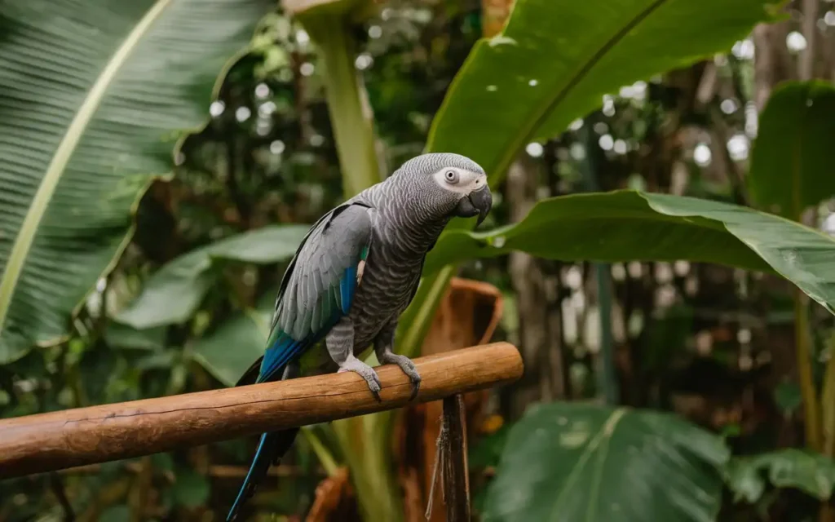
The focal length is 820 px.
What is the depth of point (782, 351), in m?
1.346
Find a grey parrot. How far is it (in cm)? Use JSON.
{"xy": [359, 283], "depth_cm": 73.4}
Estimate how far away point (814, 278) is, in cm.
65.5
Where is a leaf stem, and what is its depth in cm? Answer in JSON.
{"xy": [346, 103], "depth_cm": 105.1}
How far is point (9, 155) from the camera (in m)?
0.864
